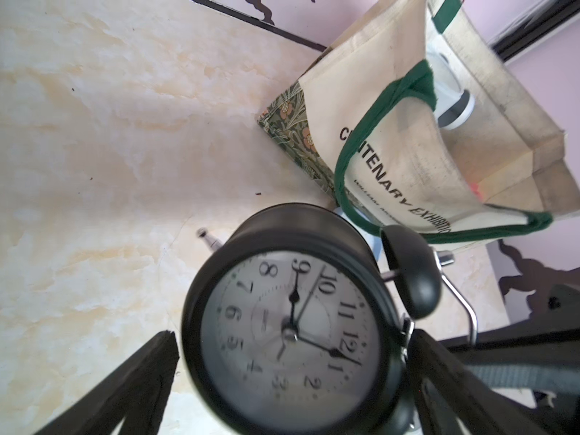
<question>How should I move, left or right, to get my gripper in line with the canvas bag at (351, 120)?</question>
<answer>right</answer>
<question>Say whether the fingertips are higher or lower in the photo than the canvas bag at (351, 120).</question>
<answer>lower</answer>
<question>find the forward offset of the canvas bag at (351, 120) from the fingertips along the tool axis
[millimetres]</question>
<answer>199</answer>
